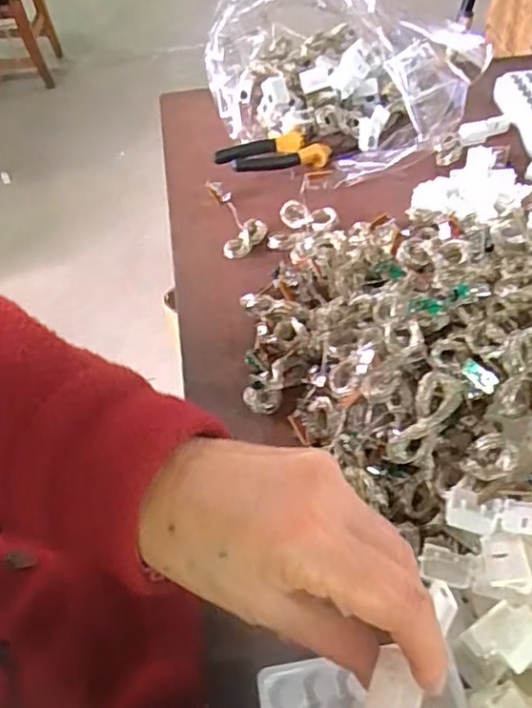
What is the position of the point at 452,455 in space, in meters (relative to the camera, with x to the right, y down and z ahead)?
(0.109, 0.059, 0.348)

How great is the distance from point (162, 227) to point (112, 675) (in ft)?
4.022

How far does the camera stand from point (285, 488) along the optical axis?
0.205m

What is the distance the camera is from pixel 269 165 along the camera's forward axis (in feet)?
1.828

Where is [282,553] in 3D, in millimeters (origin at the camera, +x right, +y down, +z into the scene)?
(6, 65, 195)

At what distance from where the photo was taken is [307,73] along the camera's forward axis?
591mm

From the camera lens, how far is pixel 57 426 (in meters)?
0.232

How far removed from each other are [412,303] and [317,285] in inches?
4.40

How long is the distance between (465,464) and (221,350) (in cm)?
19.6

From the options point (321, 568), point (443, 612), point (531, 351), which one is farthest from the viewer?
point (531, 351)

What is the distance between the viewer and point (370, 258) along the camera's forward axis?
45.9cm

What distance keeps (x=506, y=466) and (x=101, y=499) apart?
0.681 feet

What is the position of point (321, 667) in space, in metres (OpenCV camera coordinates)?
(0.027, 0.153, 0.289)

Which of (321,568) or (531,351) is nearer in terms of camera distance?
(321,568)

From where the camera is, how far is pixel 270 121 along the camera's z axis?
1.928 feet

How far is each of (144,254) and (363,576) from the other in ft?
4.593

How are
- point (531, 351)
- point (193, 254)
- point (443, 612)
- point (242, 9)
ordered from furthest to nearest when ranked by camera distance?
point (242, 9), point (193, 254), point (531, 351), point (443, 612)

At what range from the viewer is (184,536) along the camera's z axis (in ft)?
0.699

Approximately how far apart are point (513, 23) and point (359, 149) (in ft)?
3.306

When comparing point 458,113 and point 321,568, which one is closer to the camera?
point 321,568

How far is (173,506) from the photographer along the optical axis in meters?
0.217

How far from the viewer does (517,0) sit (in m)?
1.271
